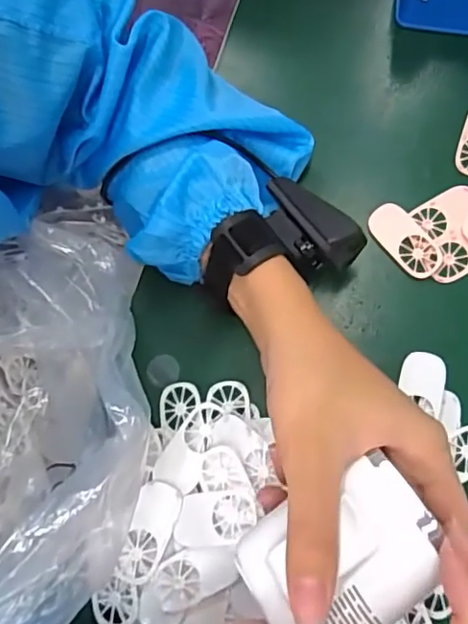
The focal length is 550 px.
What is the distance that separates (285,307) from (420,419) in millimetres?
86

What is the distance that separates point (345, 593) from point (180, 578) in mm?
143

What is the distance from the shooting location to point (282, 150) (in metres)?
0.360

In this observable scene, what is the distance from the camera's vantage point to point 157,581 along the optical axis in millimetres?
357

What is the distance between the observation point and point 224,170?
32.1 cm

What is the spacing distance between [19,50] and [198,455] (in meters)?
0.248

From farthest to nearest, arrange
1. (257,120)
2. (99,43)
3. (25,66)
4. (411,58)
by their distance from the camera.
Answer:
(411,58), (257,120), (99,43), (25,66)

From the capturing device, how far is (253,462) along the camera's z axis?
1.144 ft

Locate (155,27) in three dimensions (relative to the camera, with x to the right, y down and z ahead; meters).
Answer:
(-0.049, -0.182, 0.345)

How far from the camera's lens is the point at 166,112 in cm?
33.4

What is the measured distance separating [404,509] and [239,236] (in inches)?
6.27

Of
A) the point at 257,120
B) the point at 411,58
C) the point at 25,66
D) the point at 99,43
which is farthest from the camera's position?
the point at 411,58

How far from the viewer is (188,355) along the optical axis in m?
0.389

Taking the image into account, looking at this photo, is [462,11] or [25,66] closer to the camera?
[25,66]

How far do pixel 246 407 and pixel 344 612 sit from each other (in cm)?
15.0

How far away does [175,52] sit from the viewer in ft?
1.159

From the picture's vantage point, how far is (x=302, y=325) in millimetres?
277

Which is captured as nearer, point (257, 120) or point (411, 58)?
point (257, 120)

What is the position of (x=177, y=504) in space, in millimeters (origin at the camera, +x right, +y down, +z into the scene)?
(-31, 114, 357)

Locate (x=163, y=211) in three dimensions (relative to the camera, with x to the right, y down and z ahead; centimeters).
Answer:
(-3.8, -5.7, 31.4)

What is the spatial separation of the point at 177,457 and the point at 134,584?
0.245ft

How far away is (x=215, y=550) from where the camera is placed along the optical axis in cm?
34.7

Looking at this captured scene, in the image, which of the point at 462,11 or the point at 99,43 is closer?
the point at 99,43
